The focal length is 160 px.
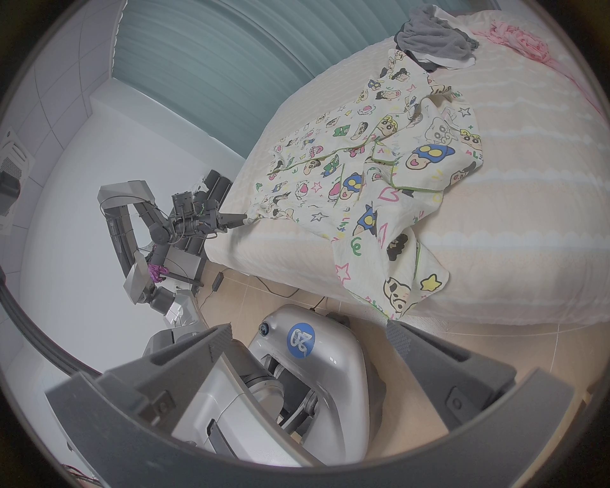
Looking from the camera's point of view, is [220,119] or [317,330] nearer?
[317,330]

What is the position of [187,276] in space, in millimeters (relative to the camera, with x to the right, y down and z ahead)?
(-1676, 459, 2034)

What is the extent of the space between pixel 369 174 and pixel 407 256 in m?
0.11

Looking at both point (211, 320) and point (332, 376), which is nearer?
point (332, 376)

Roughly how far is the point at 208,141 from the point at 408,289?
2759 millimetres

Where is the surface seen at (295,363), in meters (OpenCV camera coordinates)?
(-0.022, 0.318, 0.380)

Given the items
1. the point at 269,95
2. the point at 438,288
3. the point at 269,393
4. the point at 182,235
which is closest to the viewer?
the point at 438,288

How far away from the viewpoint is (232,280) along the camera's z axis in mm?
1419

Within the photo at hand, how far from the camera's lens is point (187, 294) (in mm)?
480

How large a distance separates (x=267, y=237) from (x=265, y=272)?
113mm

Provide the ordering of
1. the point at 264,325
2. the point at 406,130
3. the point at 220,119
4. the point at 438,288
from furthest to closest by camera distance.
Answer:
the point at 220,119 > the point at 264,325 > the point at 406,130 > the point at 438,288

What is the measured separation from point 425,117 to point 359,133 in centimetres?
13.4

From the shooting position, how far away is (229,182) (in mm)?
2223

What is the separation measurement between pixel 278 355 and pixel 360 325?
29.8 cm

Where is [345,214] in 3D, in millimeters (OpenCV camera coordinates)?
(59, -42, 228)

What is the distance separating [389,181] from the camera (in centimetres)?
18.9

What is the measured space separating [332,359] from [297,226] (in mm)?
315

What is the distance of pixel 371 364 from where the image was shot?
0.43 m

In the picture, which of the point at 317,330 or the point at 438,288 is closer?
the point at 438,288

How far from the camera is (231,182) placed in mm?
2260

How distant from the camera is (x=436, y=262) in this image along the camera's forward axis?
0.14 meters

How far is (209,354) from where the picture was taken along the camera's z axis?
0.07m

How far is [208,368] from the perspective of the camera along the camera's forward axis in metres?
0.06
